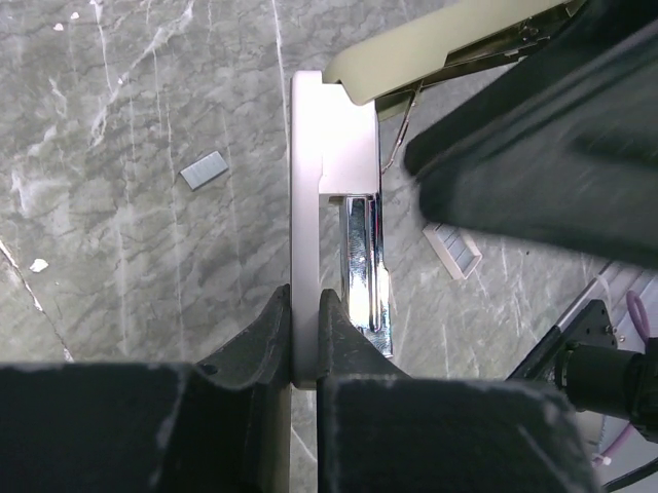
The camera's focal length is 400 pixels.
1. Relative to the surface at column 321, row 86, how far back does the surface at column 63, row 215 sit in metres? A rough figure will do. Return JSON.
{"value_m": 0.07}
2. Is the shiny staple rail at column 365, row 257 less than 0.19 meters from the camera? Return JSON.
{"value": true}
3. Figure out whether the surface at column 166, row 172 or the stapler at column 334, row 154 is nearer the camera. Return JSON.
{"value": "stapler at column 334, row 154"}
